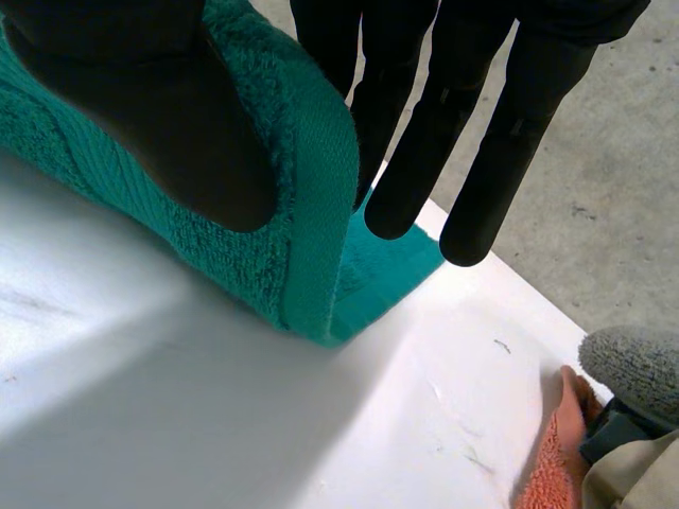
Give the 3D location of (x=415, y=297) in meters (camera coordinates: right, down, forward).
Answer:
(0.057, 0.033, 0.301)

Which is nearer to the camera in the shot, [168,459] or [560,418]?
[168,459]

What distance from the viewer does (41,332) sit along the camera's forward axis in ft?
0.439

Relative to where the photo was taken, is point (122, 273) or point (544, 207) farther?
point (544, 207)

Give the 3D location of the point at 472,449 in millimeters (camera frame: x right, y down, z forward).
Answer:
(69, 99, 208)

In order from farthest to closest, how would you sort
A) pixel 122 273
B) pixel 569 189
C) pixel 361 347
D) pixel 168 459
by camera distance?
pixel 569 189 → pixel 361 347 → pixel 122 273 → pixel 168 459

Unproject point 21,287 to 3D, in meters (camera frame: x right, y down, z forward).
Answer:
(-0.106, 0.013, 0.140)

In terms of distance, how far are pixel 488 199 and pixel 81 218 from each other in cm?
16.2

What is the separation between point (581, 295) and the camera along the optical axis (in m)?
0.543

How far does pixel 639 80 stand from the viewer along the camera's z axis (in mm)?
464

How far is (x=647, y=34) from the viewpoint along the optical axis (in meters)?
0.452

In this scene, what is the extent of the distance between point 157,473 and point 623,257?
56.8 centimetres

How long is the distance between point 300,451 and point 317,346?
0.053 meters

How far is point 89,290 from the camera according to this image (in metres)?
0.153

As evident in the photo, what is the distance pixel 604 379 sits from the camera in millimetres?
253

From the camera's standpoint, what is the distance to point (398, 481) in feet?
0.551

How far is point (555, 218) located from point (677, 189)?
12.8cm

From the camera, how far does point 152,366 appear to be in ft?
0.479

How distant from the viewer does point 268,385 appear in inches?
6.56

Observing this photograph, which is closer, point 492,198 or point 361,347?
point 492,198

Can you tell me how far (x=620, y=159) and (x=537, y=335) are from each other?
0.256 m

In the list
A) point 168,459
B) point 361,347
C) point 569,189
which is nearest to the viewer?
point 168,459

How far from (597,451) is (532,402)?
7.5 cm
